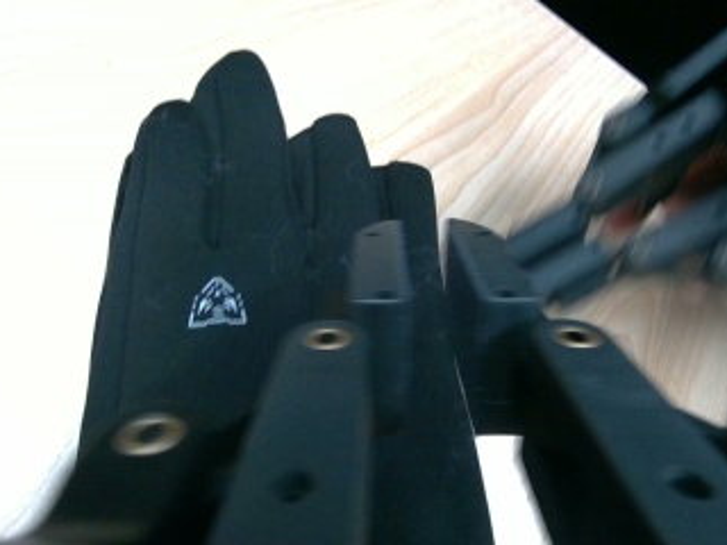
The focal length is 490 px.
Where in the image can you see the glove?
(214,239)

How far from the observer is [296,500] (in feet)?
0.171

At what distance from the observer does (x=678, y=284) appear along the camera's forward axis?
0.799 ft

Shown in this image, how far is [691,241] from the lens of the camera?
12.9 centimetres

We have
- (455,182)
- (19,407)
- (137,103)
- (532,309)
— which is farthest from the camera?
(455,182)

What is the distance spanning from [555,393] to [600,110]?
297 millimetres

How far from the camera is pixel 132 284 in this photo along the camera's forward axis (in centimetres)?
14.0

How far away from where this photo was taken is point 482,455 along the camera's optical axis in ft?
0.542

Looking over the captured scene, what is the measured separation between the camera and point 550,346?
0.073 m

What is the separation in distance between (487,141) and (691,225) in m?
0.138

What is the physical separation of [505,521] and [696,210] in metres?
0.111

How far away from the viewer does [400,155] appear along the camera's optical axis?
0.747 feet

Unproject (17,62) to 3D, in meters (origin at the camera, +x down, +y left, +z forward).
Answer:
(-0.079, 0.130, 0.191)

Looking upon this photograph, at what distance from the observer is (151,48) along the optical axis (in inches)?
8.49

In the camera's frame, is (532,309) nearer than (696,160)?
Yes

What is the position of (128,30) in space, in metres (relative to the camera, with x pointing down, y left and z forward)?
(-0.105, 0.101, 0.217)

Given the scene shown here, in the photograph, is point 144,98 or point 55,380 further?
point 144,98

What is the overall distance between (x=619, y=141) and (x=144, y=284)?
0.148 m
